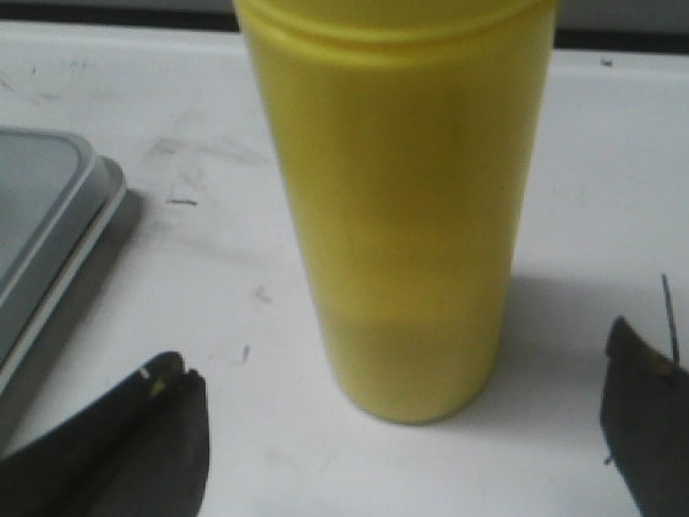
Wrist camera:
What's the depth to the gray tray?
23.0 cm
